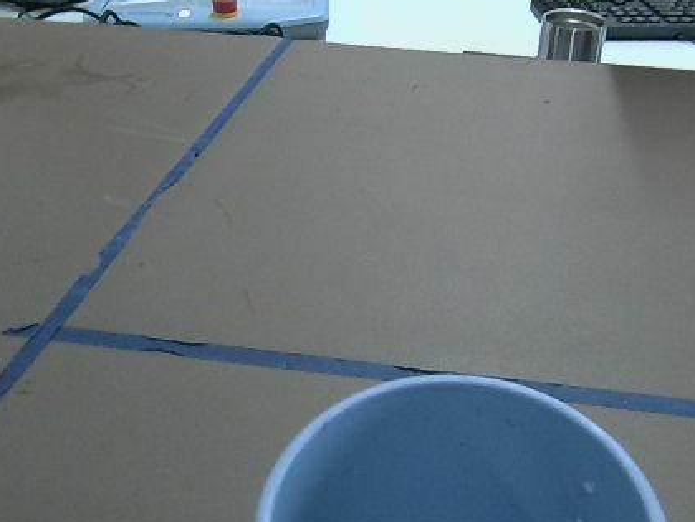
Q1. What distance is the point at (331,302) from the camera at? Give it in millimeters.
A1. 373 millimeters

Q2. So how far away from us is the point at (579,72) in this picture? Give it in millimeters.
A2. 619 millimeters

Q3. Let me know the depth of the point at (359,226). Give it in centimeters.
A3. 43.3 centimeters

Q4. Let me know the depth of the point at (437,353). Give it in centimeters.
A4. 34.0 centimeters

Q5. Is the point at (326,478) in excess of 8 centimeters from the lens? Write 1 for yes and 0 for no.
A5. 1

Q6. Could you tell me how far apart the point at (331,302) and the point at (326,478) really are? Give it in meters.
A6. 0.202 meters

